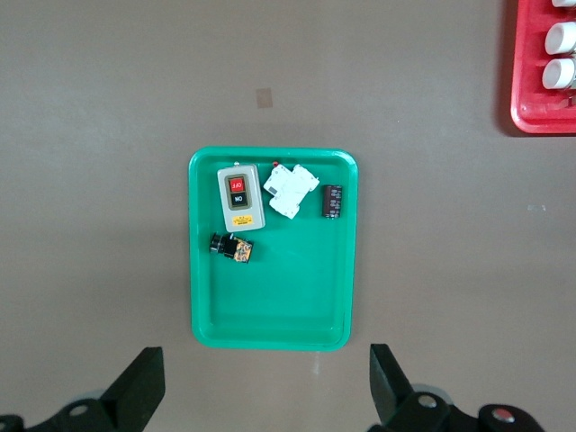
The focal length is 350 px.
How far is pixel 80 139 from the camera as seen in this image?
0.571 metres

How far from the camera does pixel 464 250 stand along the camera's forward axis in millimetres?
580

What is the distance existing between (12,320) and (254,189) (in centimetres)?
50.8

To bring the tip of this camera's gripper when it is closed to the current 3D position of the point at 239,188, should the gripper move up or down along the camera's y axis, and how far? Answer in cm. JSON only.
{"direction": "up", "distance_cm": 10.9}

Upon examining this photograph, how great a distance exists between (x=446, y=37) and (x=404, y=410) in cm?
58.7

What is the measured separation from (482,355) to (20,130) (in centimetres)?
87.4

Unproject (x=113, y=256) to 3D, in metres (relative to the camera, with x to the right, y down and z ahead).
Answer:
(-0.305, 0.064, 0.598)

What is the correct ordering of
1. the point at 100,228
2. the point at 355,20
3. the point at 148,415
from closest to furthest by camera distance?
1. the point at 148,415
2. the point at 355,20
3. the point at 100,228

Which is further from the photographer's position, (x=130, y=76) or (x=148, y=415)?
(x=130, y=76)

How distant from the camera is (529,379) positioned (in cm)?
60.9

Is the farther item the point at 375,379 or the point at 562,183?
the point at 562,183

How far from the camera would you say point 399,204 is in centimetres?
57.3

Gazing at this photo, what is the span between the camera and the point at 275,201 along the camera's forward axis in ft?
1.774

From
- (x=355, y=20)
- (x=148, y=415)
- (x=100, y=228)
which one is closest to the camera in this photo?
(x=148, y=415)

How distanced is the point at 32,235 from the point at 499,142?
79.4 centimetres

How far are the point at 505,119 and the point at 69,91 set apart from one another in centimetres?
70.0

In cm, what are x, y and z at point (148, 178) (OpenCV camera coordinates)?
(-23.6, -6.9, 57.7)

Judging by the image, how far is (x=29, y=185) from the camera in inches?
22.99

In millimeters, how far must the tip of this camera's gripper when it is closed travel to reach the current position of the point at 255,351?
486

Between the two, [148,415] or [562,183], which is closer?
[148,415]

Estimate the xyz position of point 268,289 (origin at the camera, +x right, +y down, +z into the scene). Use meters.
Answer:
(-0.038, 0.119, 0.597)

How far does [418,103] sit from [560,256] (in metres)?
0.352

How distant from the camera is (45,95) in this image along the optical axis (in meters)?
0.562

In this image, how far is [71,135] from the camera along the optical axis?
22.44 inches

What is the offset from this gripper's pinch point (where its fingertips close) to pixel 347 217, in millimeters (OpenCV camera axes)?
(100, -66, 385)

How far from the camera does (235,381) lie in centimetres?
62.5

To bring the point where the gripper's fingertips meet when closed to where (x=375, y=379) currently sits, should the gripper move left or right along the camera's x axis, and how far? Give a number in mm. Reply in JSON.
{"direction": "right", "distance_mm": 44}
